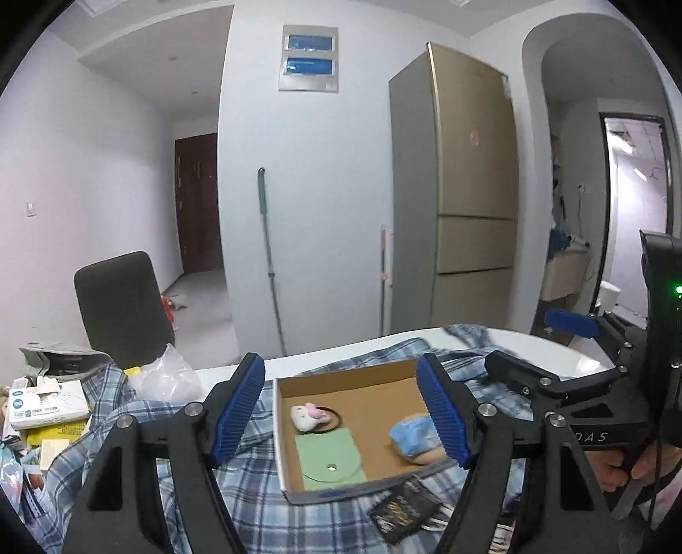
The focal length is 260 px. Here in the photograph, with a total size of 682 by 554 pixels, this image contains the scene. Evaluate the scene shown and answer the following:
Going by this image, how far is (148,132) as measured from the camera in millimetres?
2089

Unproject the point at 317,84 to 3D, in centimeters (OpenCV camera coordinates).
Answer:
(-12.6, -110.5, 110.7)

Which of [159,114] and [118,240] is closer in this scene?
[118,240]

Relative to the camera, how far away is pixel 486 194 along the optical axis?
100.0 centimetres

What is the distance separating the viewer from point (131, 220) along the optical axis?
2017mm

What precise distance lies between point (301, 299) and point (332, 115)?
104.8 cm

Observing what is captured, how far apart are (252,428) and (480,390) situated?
13.83 inches

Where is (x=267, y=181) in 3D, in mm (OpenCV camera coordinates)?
(-372, -543, 1231)

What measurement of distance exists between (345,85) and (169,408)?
62.04 inches

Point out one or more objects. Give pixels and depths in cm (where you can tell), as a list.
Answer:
- blue plaid shirt [256,499]: 20.4 cm
- fridge [465,191]: 97.3 cm
- black booklet [401,514]
- dark chair [122,306]: 70.4 cm
- green pouch [330,463]: 25.2 cm
- shallow cardboard box [375,379]: 38.9 cm

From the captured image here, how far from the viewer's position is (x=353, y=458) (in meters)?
0.257

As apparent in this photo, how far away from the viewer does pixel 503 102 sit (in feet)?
2.830

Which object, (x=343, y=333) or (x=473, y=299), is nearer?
(x=473, y=299)

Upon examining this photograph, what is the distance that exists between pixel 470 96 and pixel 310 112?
812 millimetres

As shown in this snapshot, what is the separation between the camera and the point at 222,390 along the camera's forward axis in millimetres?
85

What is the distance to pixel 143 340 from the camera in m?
0.788

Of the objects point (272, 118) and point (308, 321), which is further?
point (308, 321)

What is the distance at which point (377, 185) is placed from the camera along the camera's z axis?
54.13 inches
